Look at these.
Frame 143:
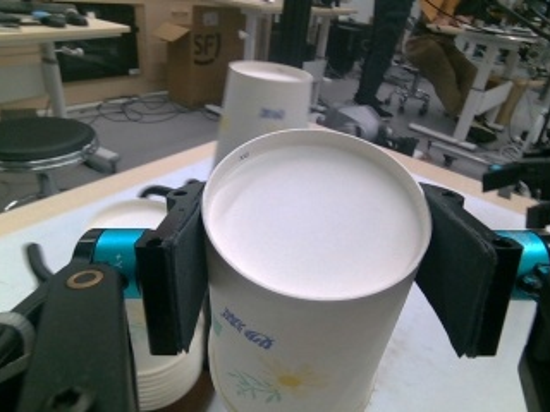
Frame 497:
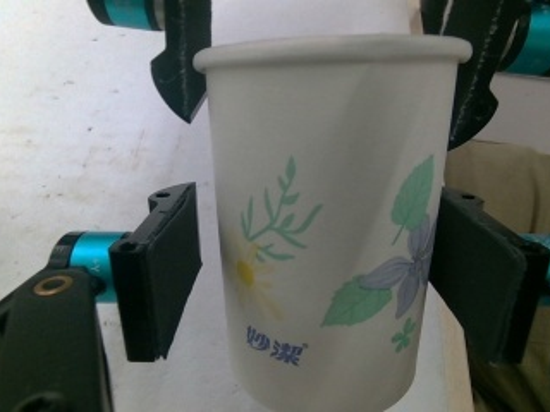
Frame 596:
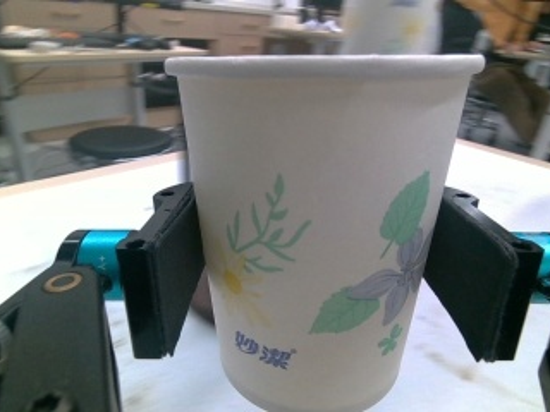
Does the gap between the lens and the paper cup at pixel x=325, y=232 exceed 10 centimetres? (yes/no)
no
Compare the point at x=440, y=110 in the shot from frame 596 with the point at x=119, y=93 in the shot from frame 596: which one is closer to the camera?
the point at x=440, y=110 in the shot from frame 596
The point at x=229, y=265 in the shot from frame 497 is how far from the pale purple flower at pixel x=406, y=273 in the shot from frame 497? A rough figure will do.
approximately 3 centimetres
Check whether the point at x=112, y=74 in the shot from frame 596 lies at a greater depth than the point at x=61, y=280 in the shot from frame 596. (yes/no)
yes
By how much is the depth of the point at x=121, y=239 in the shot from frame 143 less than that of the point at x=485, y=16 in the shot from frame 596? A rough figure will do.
240 centimetres
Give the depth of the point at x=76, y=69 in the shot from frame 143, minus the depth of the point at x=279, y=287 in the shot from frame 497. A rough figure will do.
229 centimetres
